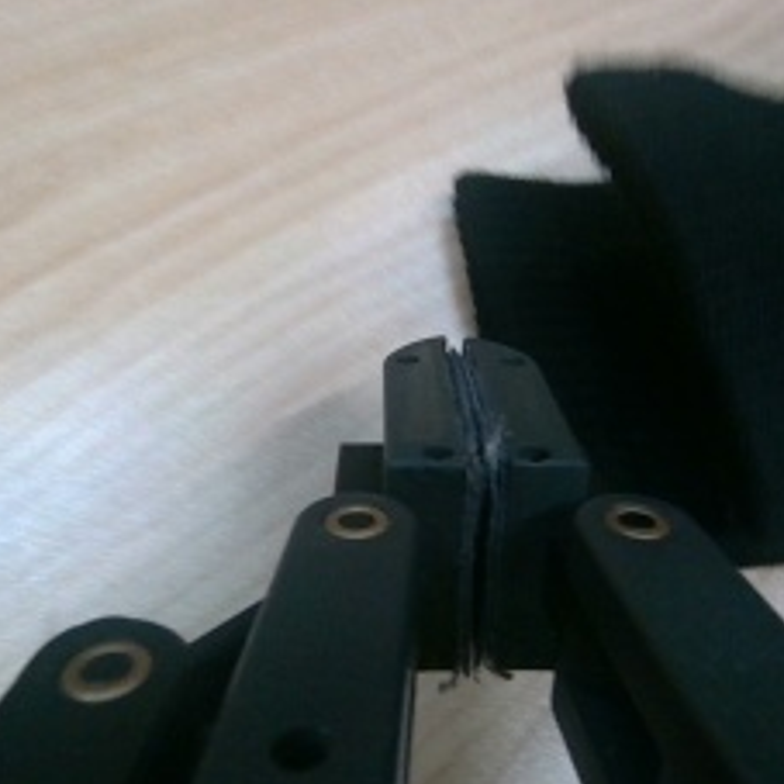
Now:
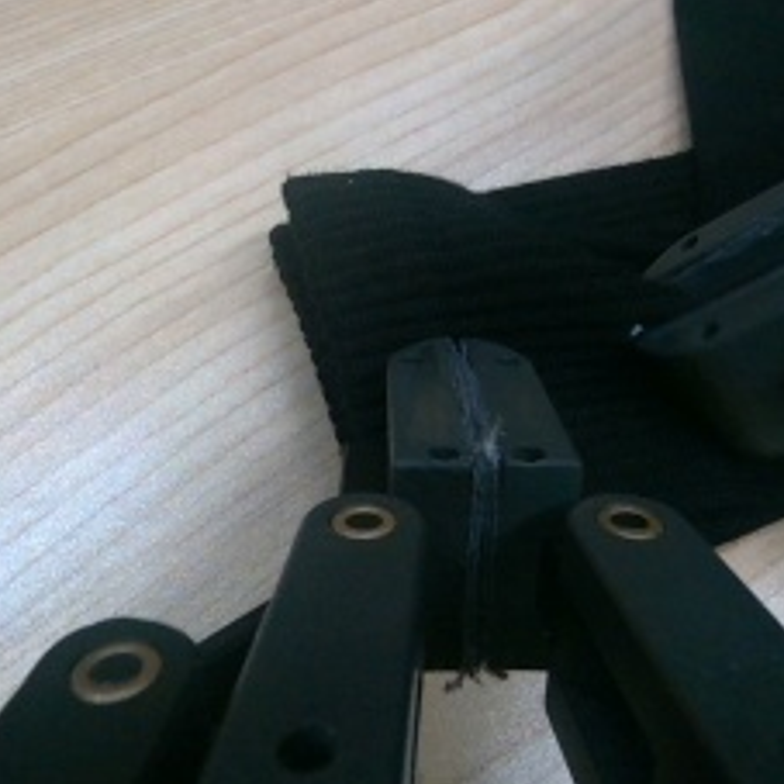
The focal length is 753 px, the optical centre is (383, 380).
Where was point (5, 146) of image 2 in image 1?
[234, 142]
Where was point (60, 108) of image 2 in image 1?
[285, 107]
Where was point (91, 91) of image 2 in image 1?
[314, 92]
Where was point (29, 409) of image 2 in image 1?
[270, 405]
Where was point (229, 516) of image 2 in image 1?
hidden
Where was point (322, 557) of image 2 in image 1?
on the gripper
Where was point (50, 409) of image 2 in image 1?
[290, 407]
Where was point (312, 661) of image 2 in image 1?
on the gripper
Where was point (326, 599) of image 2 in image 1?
on the gripper
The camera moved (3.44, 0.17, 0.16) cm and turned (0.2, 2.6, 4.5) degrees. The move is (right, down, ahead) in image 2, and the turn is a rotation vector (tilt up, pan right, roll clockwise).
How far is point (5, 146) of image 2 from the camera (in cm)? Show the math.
Match in image 1: (234, 142)
Lens distortion: small
Corrected for the turn = (234, 142) rotated by (-0.2, -2.6, -4.5) degrees = (180, 156)
Parallax in x = 180 - 5 = 175 px
Pixels from centre = 180 - 383 = -203 px
Depth = (focal length * move right - pixels from centre * move ahead) / parallax = (753 * 3.44 - (-203) * 0.16) / 175 = (2590.32 - (-32.48)) / 175 = 2622.8 / 175 = 15.0 cm
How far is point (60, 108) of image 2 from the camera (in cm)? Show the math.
Match in image 1: (285, 107)
Lens distortion: small
Corrected for the turn = (285, 107) rotated by (-0.2, -2.6, -4.5) degrees = (229, 118)
Parallax in x = 229 - 60 = 169 px
Pixels from centre = 229 - 383 = -154 px
Depth = (focal length * move right - pixels from centre * move ahead) / parallax = (753 * 3.44 - (-154) * 0.16) / 169 = (2590.32 - (-24.64)) / 169 = 2614.96 / 169 = 15.5 cm
